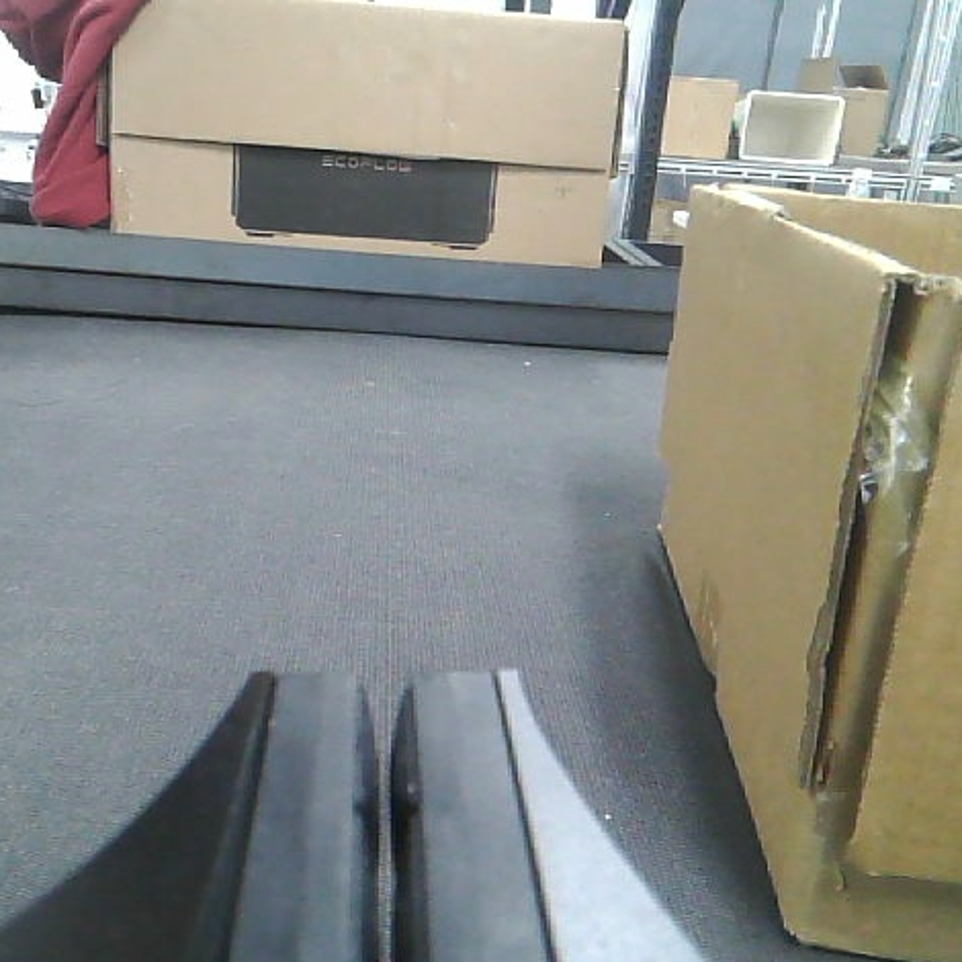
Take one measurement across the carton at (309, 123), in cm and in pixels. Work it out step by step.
Actual size: about 45.5 cm
Endpoints: (111, 109), (614, 145)
Apparent size = sqrt((614 - 111)^2 + (145 - 109)^2) = 504 px
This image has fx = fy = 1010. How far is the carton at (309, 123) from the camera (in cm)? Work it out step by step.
Distance = focal length * actual size / apparent size = 1010 * 45.5 / 504 = 91.2 cm
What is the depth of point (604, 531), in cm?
57.1
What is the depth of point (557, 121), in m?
0.926
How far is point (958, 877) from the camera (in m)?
0.268
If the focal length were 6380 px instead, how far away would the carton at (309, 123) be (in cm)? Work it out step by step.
Distance = focal length * actual size / apparent size = 6380 * 45.5 / 504 = 576.0 cm
